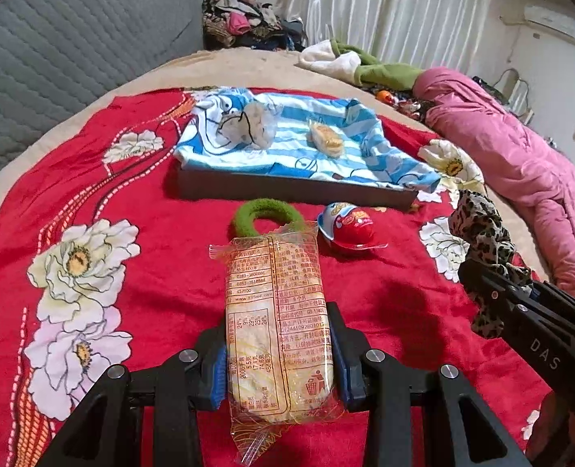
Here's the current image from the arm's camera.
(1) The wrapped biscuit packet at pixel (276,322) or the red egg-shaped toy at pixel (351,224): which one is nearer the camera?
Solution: the wrapped biscuit packet
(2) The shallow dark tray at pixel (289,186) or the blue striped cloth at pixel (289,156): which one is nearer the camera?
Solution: the shallow dark tray
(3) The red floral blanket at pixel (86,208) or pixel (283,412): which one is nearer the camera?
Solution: pixel (283,412)
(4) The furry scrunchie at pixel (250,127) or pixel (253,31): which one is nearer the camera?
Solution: the furry scrunchie at pixel (250,127)
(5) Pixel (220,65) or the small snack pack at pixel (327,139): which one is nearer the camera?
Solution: the small snack pack at pixel (327,139)
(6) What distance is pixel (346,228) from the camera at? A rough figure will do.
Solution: 22 cm
